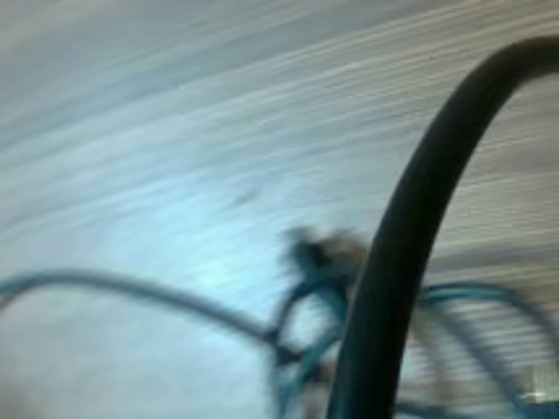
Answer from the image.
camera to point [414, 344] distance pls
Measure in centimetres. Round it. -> 31 centimetres
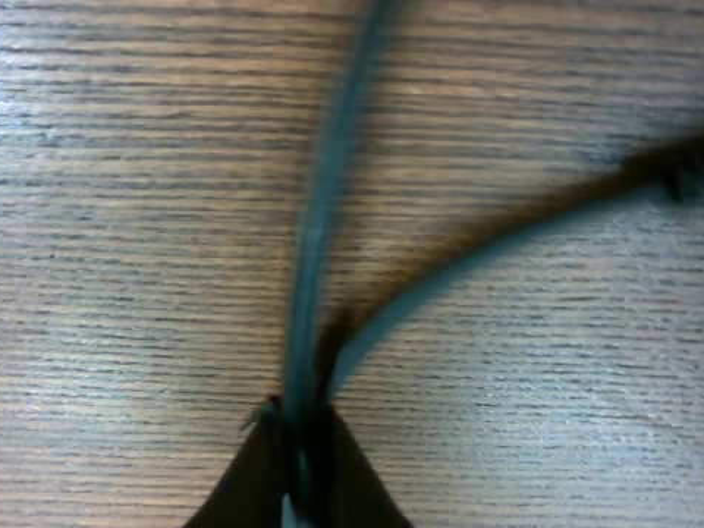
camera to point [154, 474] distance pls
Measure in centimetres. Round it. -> 10 centimetres
